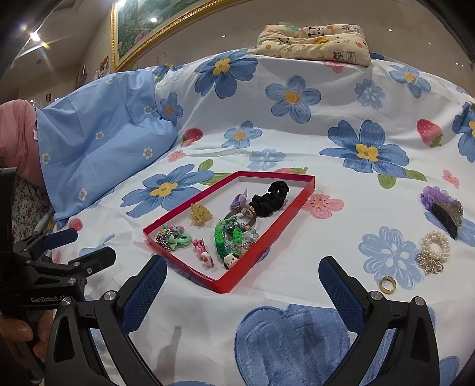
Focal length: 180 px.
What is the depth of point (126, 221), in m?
0.367
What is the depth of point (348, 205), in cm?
28.7
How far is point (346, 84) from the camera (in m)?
0.429
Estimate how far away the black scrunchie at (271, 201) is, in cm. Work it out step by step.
Physical size ≈ 7.7 cm
Edge pixels: (254, 210), (288, 187)
Size in pixels = √((288 - 254)² + (210 - 187)²) = 41 px
Depth = focal length × physical size / size in pixels = 180 × 7.7 / 41 = 33.8 cm
